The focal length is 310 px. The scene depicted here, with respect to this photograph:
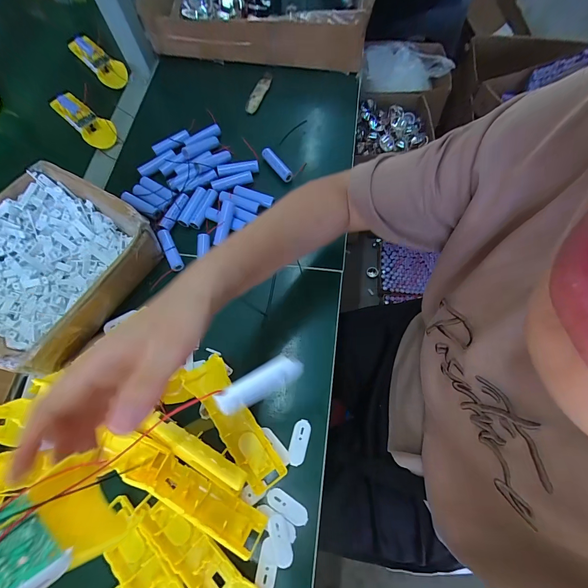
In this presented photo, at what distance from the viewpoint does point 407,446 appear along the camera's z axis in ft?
1.32

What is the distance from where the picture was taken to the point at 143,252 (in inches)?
16.38

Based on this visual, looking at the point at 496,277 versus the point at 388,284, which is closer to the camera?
the point at 496,277

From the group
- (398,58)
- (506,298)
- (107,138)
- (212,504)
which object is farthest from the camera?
(398,58)

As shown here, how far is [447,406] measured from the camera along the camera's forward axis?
0.32 meters

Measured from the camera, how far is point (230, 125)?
1.976ft

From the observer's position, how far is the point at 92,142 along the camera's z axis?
0.54 metres

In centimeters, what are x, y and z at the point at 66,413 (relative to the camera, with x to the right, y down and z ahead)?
(-13.3, 7.1, 18.1)

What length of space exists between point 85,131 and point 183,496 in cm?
57.1

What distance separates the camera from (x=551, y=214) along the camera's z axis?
199 mm

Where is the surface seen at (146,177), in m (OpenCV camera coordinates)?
(-0.231, -0.182, 0.504)

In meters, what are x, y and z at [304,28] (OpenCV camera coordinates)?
(0.018, -0.426, 0.522)

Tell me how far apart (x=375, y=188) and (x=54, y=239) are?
428mm

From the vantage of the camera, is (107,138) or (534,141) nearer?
(534,141)

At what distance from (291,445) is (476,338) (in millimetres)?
234

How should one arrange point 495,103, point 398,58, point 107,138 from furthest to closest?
point 398,58 → point 495,103 → point 107,138

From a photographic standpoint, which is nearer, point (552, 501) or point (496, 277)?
point (552, 501)

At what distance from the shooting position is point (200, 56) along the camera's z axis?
23.89 inches

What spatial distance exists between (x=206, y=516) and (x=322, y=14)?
726mm

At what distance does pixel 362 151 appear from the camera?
0.89 m

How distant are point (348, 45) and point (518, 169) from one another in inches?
20.95

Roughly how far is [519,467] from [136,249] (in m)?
0.45

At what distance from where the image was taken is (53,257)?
427 millimetres
